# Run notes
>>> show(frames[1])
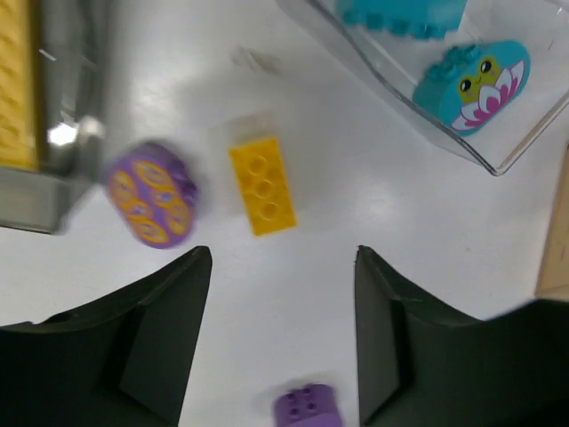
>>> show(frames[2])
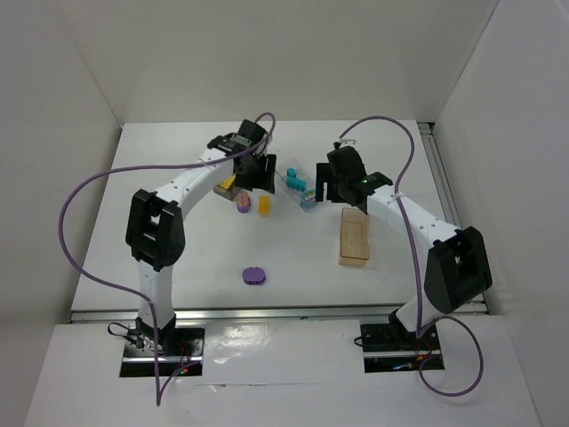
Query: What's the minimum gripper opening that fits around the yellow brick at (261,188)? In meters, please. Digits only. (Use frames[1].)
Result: 0.030
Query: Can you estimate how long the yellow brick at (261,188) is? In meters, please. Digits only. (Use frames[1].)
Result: 0.062
